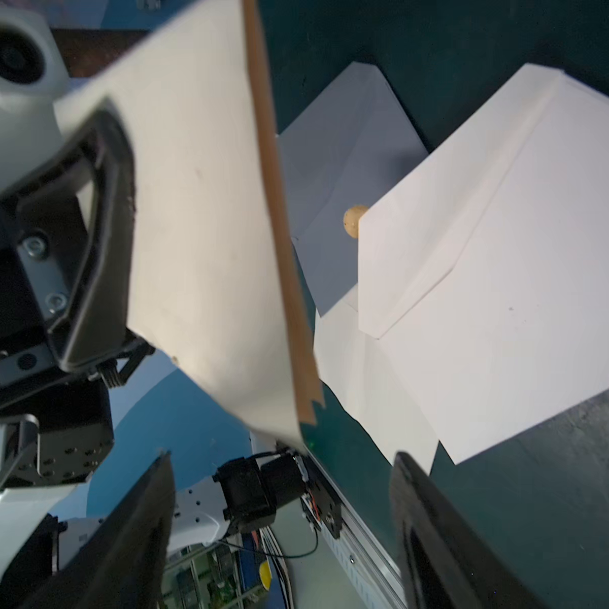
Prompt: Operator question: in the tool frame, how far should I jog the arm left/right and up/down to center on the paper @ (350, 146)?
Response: 6.3cm to the right; 5.5cm up.

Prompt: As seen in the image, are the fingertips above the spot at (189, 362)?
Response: No.

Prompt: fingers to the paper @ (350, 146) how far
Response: 26.5cm.

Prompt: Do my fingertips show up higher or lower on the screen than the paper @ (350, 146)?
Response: Lower.

